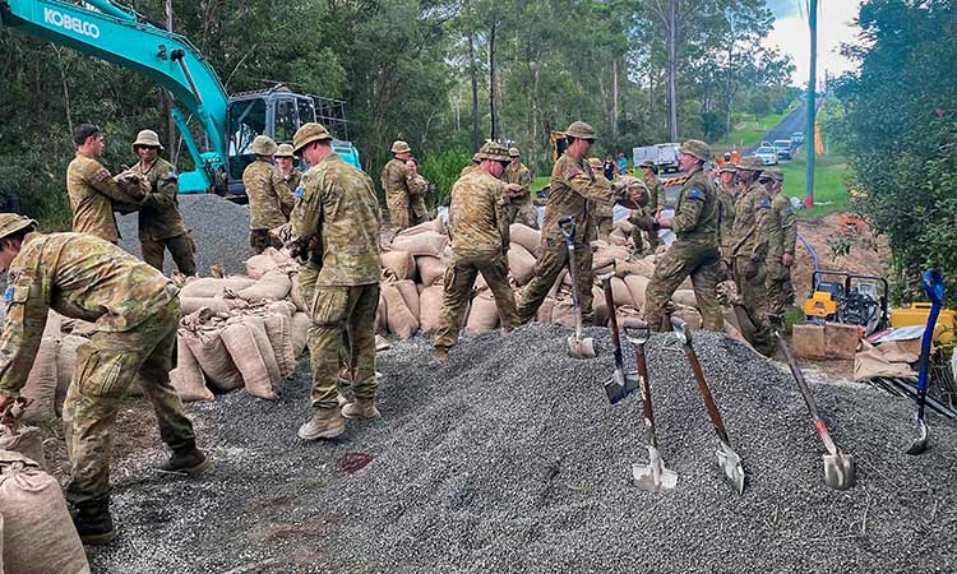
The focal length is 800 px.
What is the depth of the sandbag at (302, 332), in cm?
628.9
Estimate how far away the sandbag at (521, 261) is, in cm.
742.6
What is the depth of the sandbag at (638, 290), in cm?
730.5
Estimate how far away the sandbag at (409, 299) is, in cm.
739.1
